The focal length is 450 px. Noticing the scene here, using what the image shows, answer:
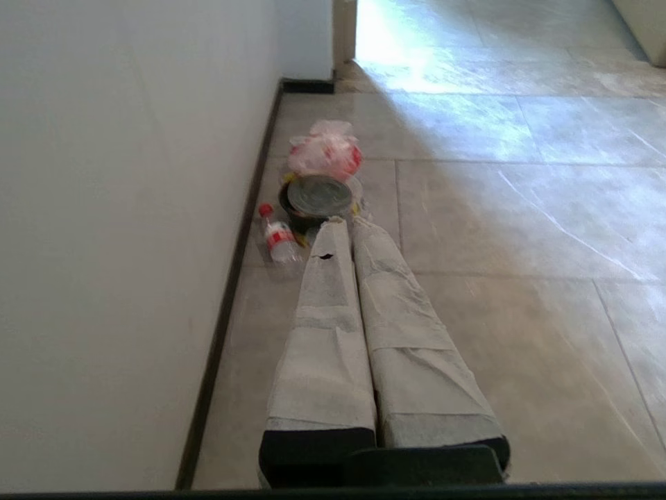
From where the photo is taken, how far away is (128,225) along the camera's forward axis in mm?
501

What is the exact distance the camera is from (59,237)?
379mm

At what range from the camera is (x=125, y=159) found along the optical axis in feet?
1.605

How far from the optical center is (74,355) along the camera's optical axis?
40.4 cm

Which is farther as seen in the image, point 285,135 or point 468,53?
point 468,53

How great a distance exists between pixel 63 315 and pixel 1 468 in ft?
0.407

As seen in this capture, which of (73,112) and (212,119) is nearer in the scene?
(73,112)

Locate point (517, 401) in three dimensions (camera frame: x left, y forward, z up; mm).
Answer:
(-322, 802, -264)

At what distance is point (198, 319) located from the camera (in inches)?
29.61

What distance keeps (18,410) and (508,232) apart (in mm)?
1009

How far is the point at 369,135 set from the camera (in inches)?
53.93

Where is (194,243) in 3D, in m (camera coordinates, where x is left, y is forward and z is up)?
(0.225, 0.727, 0.010)

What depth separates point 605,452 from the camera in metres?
0.744

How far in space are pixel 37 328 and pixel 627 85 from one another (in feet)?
5.995

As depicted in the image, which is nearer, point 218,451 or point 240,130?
point 218,451

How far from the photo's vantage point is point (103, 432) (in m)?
0.458

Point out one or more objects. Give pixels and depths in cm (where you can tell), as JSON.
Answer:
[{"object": "small water bottle", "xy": [278, 235]}, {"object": "red-and-white bag", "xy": [327, 148], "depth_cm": 114.4}, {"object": "round dark container", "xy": [318, 198], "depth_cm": 104.8}]

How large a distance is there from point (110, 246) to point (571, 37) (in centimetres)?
199.1
